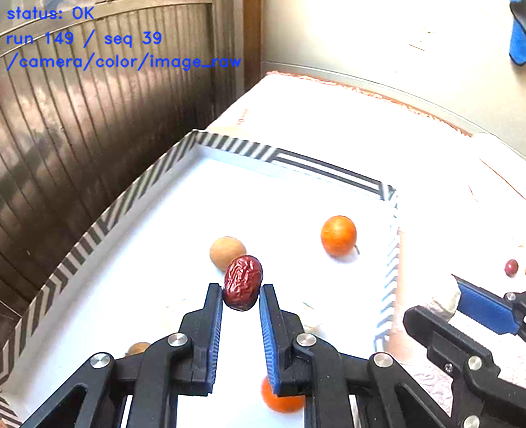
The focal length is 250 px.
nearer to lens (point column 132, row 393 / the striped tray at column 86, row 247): point column 132, row 393
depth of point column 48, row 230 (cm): 22.6
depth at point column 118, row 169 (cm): 34.0
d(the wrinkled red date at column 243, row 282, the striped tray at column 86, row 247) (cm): 13.7
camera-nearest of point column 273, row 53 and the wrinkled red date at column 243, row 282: wrinkled red date at column 243, row 282
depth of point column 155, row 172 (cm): 22.4
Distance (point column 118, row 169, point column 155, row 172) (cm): 16.8
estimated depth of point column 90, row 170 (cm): 28.2
